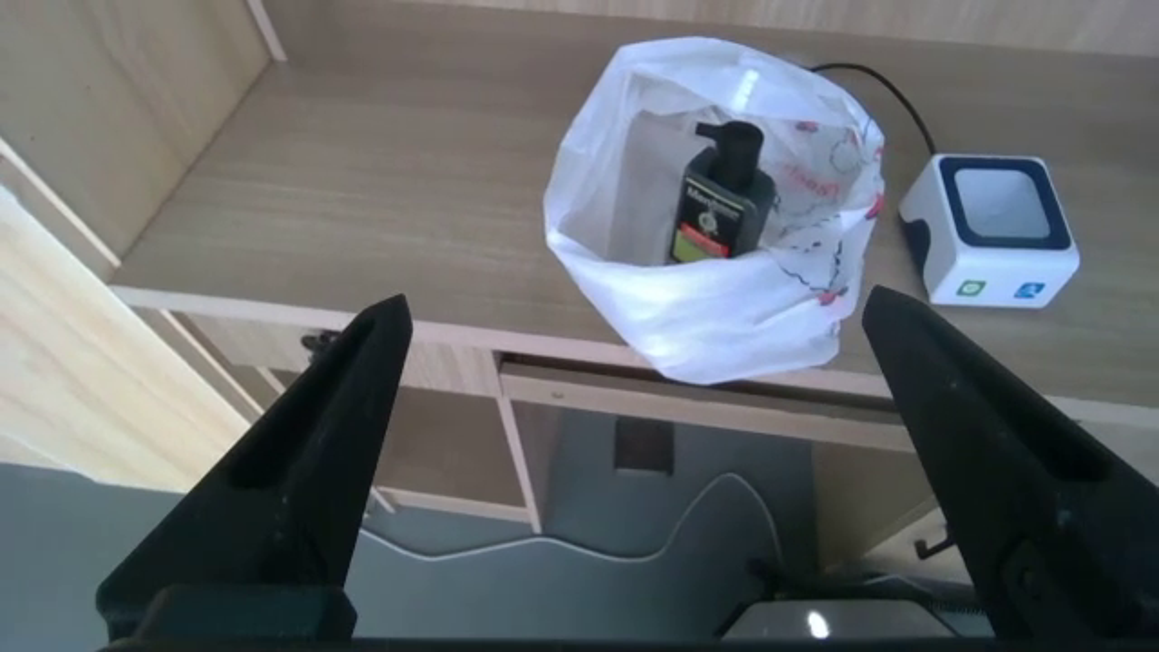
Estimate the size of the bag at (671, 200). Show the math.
Actual size ≈ 24.8 cm
Edges: (557, 162), (863, 264)
Apparent size = sqrt((863 - 557)^2 + (264 - 162)^2) = 323 px
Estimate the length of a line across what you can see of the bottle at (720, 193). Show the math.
Actual size ≈ 6.9 cm
Edges: (681, 187), (775, 203)
Apparent size = sqrt((775 - 681)^2 + (203 - 187)^2) = 95 px
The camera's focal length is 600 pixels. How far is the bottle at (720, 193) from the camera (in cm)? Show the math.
Distance = focal length * actual size / apparent size = 600 * 6.9 / 95 = 43.6 cm
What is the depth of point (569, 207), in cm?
42.2
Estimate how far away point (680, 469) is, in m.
1.144
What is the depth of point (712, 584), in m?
1.026
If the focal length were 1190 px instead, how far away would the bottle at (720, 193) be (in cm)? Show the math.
Distance = focal length * actual size / apparent size = 1190 * 6.9 / 95 = 86.4 cm
